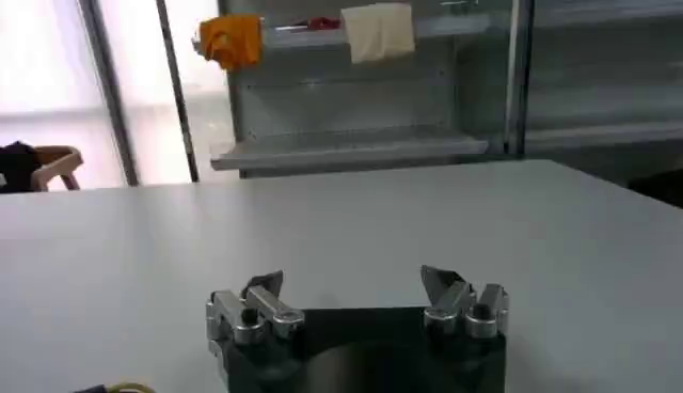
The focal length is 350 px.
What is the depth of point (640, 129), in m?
1.14
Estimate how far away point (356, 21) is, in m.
1.03
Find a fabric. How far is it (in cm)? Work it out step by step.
Position in the image: (378, 24)
Opposite edges: (348, 36), (412, 26)
Apparent span = sqrt((412 - 348)^2 + (36 - 26)^2) = 65 px
True span: about 18.7 cm
Distance from the camera = focal length * true span / apparent span = 350 * 18.7 / 65 = 100.7 cm
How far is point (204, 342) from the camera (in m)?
0.22
